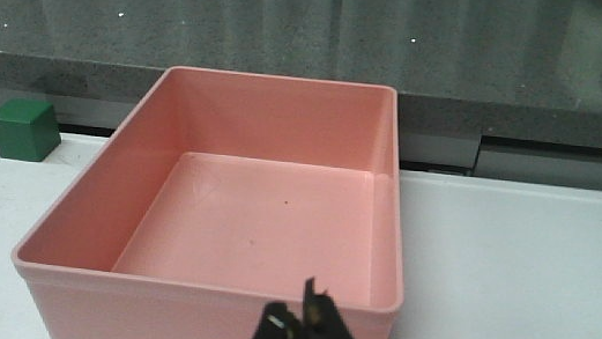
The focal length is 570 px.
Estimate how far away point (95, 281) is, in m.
0.340
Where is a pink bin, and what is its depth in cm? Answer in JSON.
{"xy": [240, 186], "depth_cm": 59.2}
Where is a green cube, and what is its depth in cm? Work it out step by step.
Position in the image: (24, 131)
Endpoints: (17, 98), (31, 160)
Apparent span = sqrt((31 - 17)**2 + (160 - 98)**2) = 64 px
Physical span ~ 7.2 cm
Distance from the camera = focal length * physical span / apparent span = 570 * 7.2 / 64 = 64.1 cm
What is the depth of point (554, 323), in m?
0.460
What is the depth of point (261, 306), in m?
0.333
